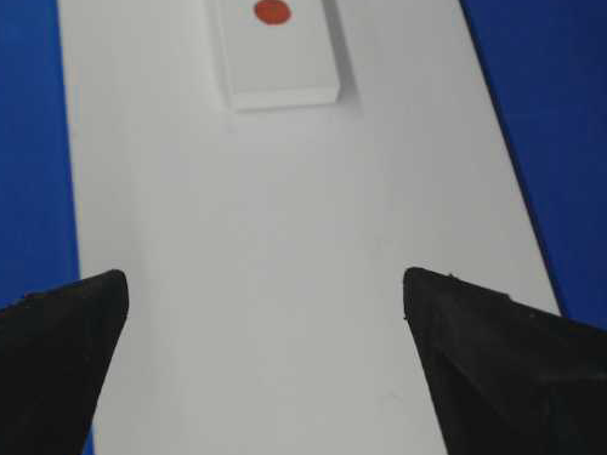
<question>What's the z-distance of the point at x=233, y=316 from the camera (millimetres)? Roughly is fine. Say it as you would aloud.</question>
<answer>three hundred fifty-six millimetres</answer>
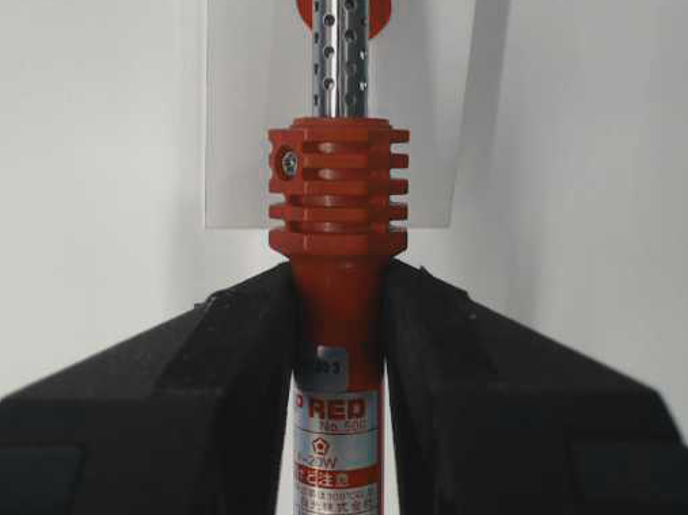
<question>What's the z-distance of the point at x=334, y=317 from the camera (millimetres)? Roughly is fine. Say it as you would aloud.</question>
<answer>one hundred forty-nine millimetres</answer>
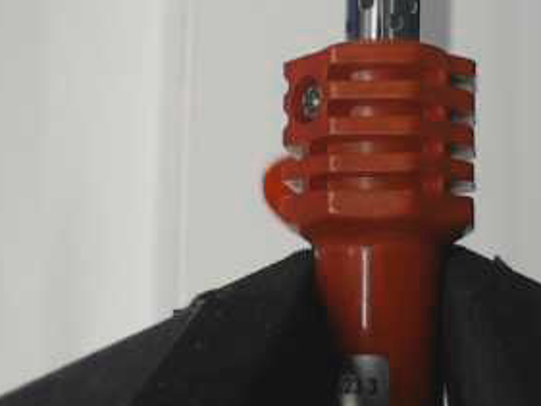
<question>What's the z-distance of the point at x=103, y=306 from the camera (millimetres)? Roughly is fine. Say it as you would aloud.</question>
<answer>three hundred four millimetres</answer>
